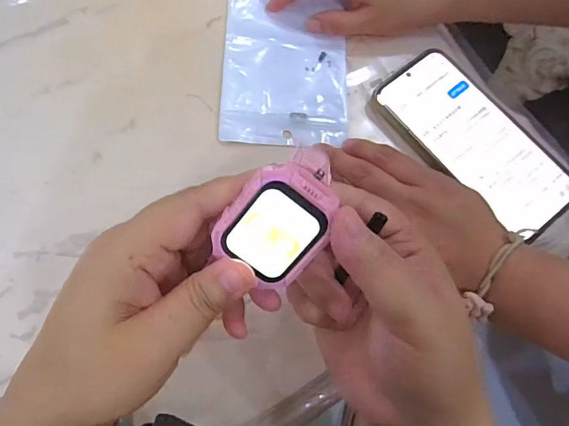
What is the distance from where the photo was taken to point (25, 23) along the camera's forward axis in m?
0.35

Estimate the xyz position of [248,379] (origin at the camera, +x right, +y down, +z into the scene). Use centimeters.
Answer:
(-2.6, 11.4, 29.8)

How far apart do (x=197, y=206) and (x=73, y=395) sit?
0.09 m

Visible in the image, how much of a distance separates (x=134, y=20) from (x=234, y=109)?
13.3cm

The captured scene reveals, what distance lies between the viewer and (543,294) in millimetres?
274

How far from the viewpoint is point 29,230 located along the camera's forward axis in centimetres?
30.3

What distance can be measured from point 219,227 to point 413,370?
10.1cm

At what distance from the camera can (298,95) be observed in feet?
1.16

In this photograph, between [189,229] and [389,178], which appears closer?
[189,229]

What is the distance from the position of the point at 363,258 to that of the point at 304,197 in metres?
0.04

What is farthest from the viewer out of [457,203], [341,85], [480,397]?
[341,85]

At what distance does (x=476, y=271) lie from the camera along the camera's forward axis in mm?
293

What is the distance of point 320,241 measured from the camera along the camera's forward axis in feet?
0.61

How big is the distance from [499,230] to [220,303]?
20.9 centimetres

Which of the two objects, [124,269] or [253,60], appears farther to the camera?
[253,60]

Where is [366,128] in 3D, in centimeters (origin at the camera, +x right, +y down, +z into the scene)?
(6.5, -6.9, 35.0)

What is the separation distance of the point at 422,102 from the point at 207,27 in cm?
19.5

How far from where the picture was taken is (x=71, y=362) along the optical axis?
0.17 m

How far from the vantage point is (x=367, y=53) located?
0.38m

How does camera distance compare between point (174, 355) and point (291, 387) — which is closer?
point (174, 355)

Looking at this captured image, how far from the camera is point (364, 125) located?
13.81 inches

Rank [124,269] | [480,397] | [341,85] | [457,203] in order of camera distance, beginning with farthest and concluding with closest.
[341,85]
[457,203]
[480,397]
[124,269]

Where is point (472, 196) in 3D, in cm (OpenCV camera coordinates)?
(12.5, -1.1, 30.0)
